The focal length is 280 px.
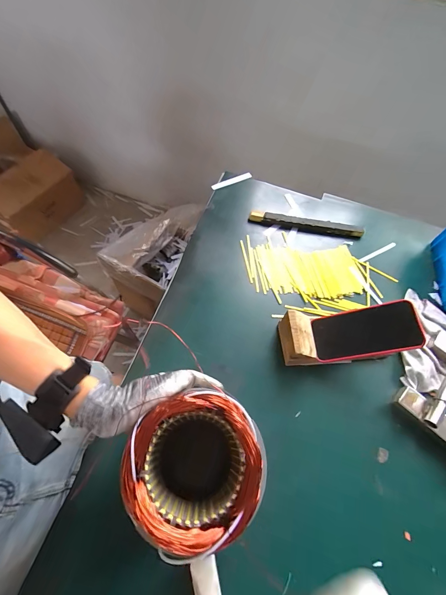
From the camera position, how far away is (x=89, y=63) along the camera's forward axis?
1251 millimetres

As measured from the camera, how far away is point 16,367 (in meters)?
0.29

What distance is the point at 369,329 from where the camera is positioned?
1.537ft

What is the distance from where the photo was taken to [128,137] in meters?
1.38

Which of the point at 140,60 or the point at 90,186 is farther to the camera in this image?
the point at 90,186

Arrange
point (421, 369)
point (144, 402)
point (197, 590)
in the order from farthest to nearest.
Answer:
point (421, 369), point (197, 590), point (144, 402)

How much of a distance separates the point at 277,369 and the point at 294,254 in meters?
0.25

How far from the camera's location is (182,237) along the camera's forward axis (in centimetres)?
122.4

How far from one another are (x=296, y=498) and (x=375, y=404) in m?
0.21

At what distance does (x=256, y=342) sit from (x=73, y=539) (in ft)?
1.33

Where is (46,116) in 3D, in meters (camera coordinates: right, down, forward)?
(-0.860, -0.879, 1.380)

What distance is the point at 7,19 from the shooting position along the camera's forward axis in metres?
1.20

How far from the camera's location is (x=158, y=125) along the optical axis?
1.33 m

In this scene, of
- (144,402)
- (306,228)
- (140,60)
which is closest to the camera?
(144,402)

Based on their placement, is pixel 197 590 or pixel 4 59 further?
pixel 4 59

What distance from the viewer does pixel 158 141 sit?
1376 millimetres

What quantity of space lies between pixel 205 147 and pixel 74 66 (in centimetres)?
65.5

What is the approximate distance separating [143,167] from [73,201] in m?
0.39

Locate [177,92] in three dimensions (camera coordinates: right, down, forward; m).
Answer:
(-0.191, -0.865, 1.197)

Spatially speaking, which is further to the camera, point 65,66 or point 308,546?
point 65,66

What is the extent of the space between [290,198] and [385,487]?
2.010 ft

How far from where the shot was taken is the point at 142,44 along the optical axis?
109.9cm

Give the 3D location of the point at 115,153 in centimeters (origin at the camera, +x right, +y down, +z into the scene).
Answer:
(-54.6, -73.0, 144.5)
